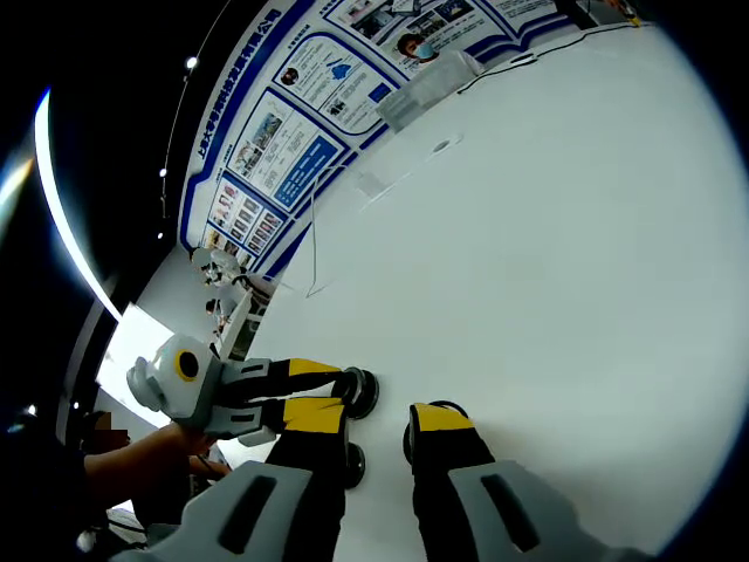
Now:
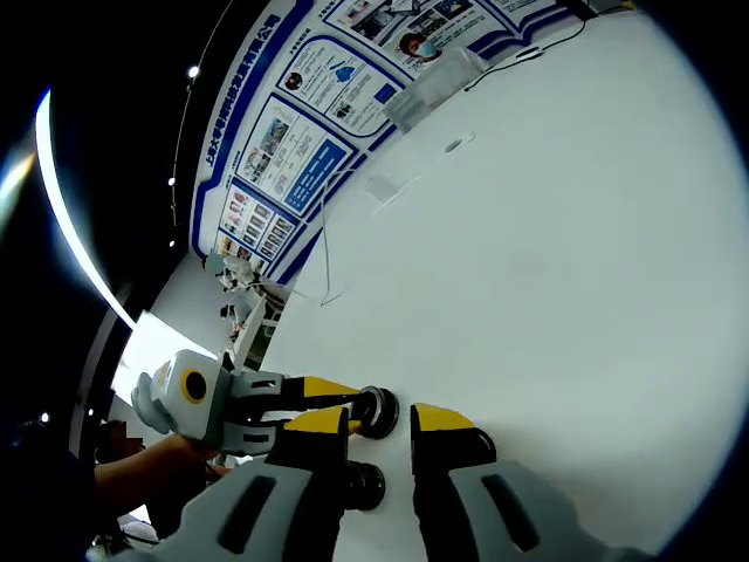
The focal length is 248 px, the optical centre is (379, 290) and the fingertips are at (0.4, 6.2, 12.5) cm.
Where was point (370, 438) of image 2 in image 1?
[351, 417]
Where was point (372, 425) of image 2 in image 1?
[352, 404]
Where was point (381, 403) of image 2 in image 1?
[362, 383]
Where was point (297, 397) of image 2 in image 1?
[283, 378]
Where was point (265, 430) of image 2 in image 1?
[251, 410]
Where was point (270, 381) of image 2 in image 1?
[259, 365]
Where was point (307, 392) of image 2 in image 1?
[291, 372]
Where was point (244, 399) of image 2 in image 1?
[233, 384]
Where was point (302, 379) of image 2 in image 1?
[288, 361]
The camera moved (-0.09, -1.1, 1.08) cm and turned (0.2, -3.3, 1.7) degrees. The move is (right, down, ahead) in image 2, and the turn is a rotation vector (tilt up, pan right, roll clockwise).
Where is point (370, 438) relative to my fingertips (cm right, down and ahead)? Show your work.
Same point in image 1: (351, 417)
Lens distortion: too large to triangulate
Depth by eye ≈ 16.5 cm
Right of the camera ≈ -0.7 cm
Down from the camera ≈ 11.3 cm
Offset = (right, down, depth) − fingertips = (-0.7, 11.3, 16.5) − (0.4, 6.2, 12.5) = (-1.1, 5.1, 4.0) cm
If I closed now, would that point be between the fingertips? no
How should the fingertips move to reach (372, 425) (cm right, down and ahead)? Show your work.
Same point in image 1: (352, 404)
Lens distortion: too large to triangulate
Depth by eye ≈ 15.8 cm
Right of the camera ≈ -0.5 cm
Down from the camera ≈ 9.6 cm
Offset = (right, down, depth) − fingertips = (-0.5, 9.6, 15.8) − (0.4, 6.2, 12.5) = (-0.9, 3.4, 3.3) cm
If I closed now, would that point be between the fingertips? no
